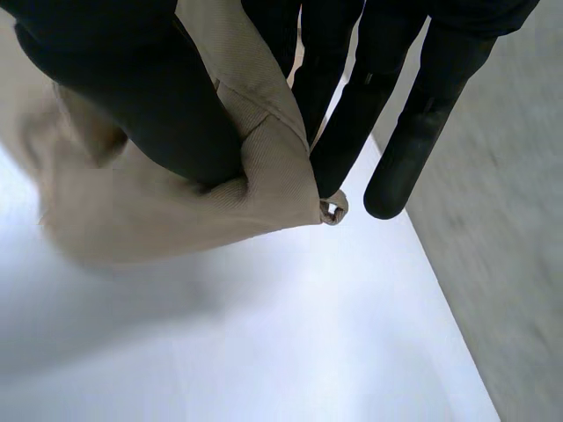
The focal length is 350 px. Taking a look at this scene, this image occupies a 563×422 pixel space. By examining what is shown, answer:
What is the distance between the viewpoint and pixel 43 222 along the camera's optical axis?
19.1 centimetres

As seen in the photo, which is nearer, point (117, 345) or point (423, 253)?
point (117, 345)

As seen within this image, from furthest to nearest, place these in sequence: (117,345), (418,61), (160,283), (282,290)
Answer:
(418,61)
(282,290)
(160,283)
(117,345)

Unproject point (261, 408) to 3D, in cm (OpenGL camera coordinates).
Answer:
(-1.2, -14.2, -24.3)

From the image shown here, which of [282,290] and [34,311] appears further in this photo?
[282,290]

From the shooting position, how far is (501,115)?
566mm

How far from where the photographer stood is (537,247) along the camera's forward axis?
53.7 centimetres

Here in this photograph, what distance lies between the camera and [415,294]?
1.712ft

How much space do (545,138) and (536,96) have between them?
0.069 metres

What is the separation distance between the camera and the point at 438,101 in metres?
0.116

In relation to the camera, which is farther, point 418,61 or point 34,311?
point 418,61

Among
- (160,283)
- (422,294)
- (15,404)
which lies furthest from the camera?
(422,294)

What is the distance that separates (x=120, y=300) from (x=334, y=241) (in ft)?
0.849

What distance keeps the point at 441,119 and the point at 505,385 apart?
2.077ft

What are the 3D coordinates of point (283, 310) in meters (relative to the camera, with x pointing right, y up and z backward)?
(0.005, -0.089, -0.300)

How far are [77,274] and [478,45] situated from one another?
0.213 m

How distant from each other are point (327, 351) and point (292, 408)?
6.9 centimetres

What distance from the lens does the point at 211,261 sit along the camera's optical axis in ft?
0.873

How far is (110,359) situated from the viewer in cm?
18.8

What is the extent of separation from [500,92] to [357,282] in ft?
1.386

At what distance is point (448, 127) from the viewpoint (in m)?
0.620

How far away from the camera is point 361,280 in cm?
41.6

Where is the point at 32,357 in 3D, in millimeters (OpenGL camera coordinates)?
(-118, -72, -165)
